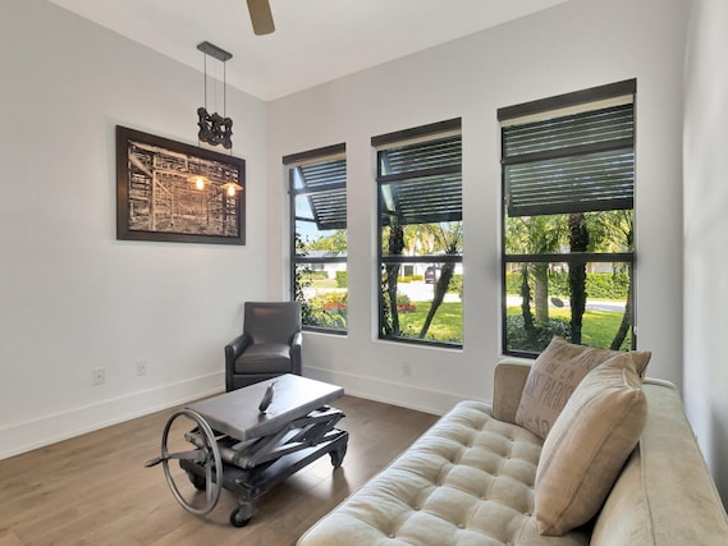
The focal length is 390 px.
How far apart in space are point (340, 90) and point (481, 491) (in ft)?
12.1

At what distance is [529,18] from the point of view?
2979mm

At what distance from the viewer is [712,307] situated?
1.58 metres

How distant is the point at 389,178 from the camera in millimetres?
3724

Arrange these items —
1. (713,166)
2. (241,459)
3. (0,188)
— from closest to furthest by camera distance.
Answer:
(713,166)
(241,459)
(0,188)

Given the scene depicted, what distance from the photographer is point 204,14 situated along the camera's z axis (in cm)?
296

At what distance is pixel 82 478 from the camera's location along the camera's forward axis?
2.31 m

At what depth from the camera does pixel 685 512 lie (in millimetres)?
803

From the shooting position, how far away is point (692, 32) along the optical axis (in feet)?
6.96

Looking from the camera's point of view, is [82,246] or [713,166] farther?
[82,246]

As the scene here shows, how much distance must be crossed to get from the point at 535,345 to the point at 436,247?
114 cm

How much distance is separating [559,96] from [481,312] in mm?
1696

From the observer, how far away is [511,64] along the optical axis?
10.0 feet

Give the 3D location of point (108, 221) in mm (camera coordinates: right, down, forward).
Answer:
(-2078, -415, 3155)

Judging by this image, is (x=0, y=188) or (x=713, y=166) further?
(x=0, y=188)

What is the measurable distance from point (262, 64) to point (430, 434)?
11.5 ft

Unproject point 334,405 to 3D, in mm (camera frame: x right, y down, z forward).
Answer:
(-273, 1218, 3599)

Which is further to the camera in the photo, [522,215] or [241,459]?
[522,215]

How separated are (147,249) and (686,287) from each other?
393 cm

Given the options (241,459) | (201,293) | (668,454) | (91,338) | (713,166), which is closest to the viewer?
(668,454)

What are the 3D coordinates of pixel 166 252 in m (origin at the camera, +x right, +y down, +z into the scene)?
(-1.80, -0.19, 3.56)

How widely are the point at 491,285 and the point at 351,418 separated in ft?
5.15

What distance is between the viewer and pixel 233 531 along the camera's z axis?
1850mm
